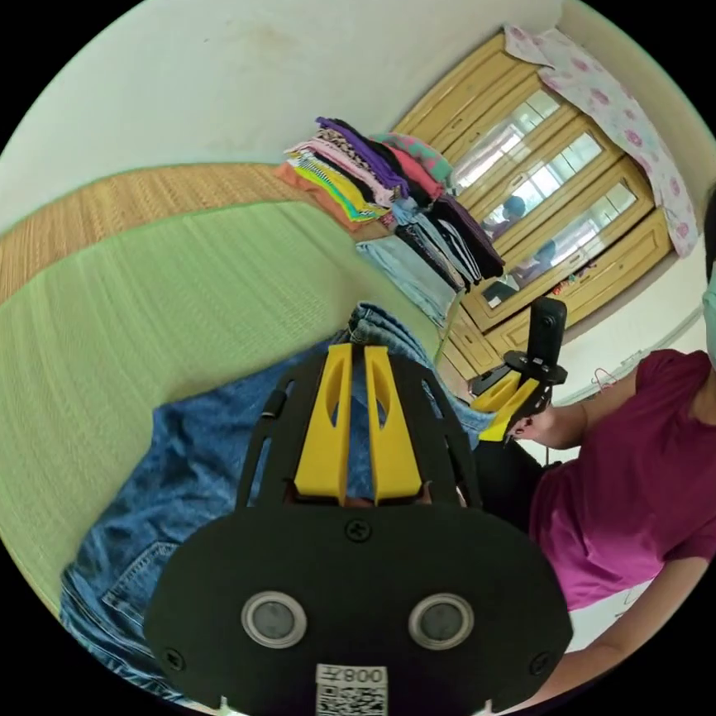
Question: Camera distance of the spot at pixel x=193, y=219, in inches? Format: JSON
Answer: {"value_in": 26.2}

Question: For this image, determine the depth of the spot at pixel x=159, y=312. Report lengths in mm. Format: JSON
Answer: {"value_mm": 488}

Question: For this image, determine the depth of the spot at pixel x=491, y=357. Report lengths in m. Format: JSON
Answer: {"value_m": 2.929}

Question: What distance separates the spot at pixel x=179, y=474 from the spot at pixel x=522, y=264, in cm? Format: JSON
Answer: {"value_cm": 329.5}

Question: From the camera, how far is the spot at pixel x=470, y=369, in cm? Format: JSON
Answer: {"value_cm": 319.4}

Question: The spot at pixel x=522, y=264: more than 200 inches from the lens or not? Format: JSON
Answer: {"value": false}

